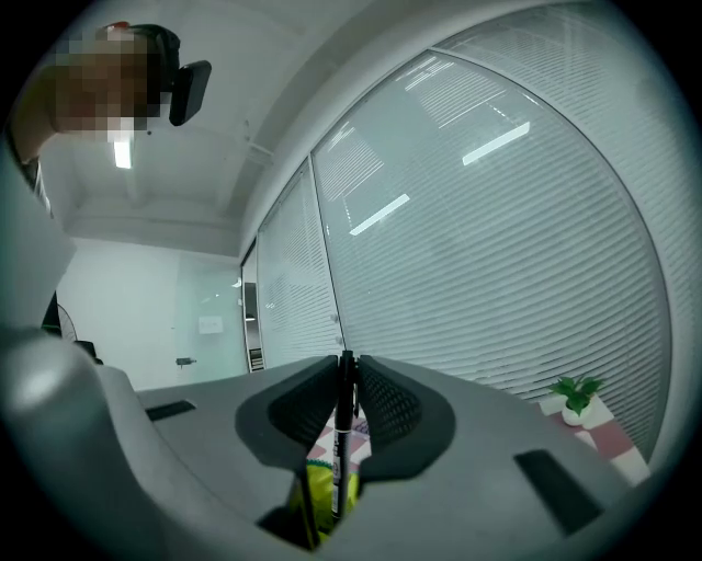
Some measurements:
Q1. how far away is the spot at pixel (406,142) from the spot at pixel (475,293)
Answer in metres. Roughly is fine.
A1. Around 0.62 metres, point to point.

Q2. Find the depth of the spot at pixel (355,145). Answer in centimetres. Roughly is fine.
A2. Somewhere near 75 centimetres.

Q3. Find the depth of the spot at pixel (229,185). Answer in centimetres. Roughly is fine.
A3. It's roughly 185 centimetres from the lens.

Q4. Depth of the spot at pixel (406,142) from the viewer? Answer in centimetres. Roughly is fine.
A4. Its depth is about 55 centimetres.

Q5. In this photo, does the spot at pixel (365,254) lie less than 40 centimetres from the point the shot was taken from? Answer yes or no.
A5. no

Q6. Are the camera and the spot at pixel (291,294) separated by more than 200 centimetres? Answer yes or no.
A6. no

